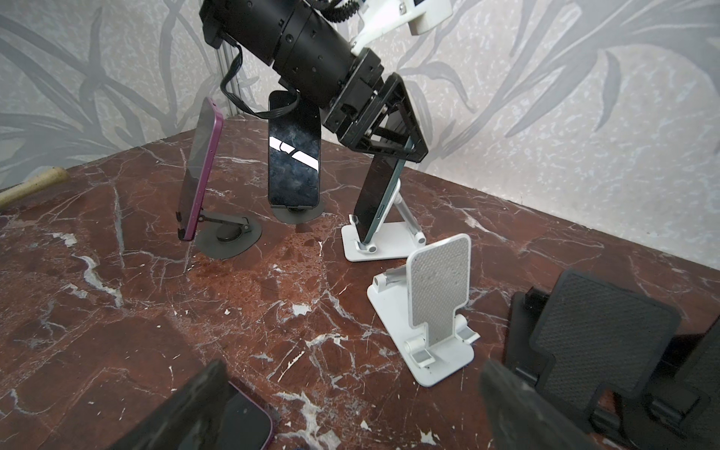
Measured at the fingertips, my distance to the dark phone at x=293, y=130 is 12 inches.
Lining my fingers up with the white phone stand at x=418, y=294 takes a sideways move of 2 inches right.
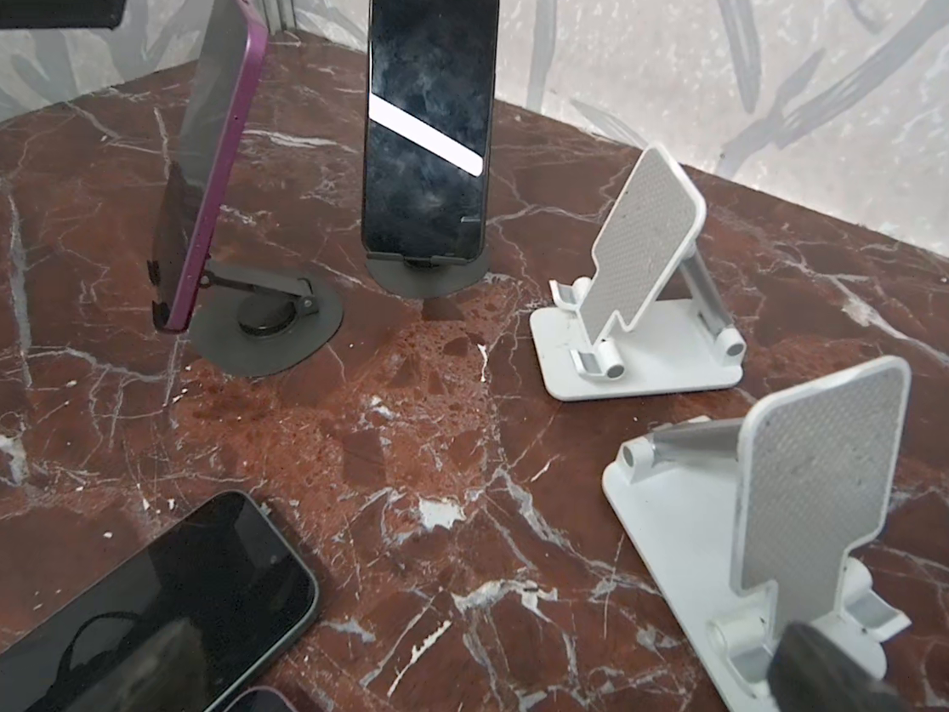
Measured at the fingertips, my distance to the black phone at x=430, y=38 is 12 inches.
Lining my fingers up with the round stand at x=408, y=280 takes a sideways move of 2 inches left.
